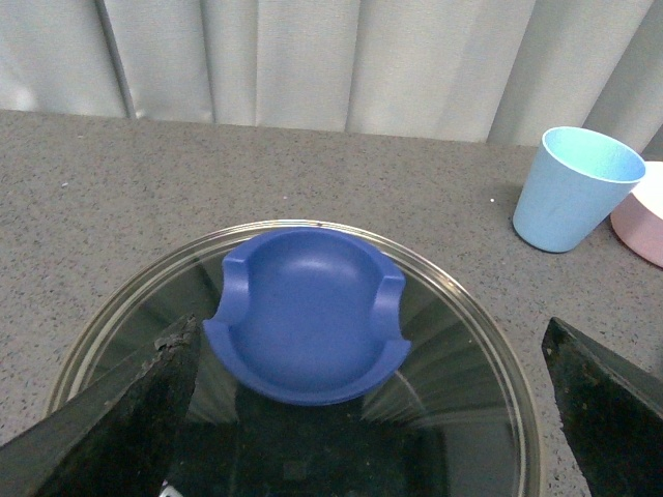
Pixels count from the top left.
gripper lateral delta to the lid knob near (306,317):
0.018 meters left
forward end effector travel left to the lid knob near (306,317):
0.017 meters
